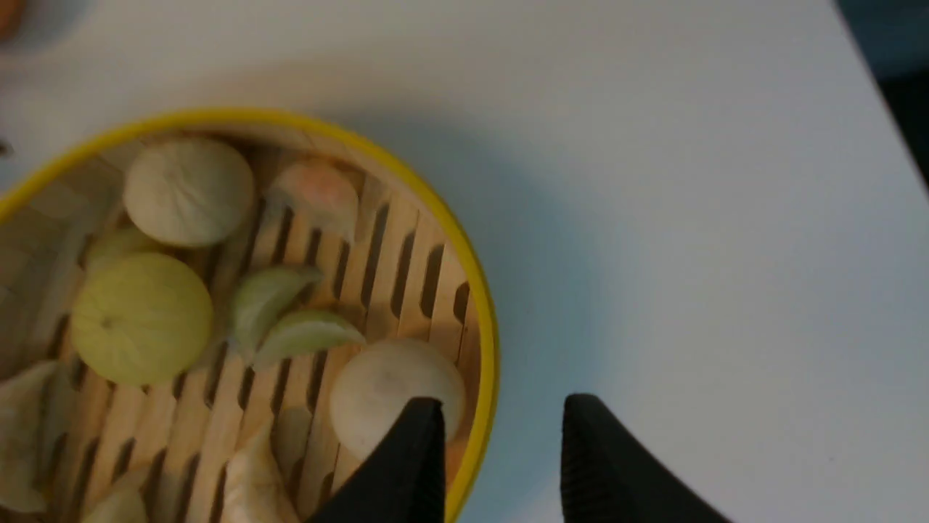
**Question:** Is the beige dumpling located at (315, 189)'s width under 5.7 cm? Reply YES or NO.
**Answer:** YES

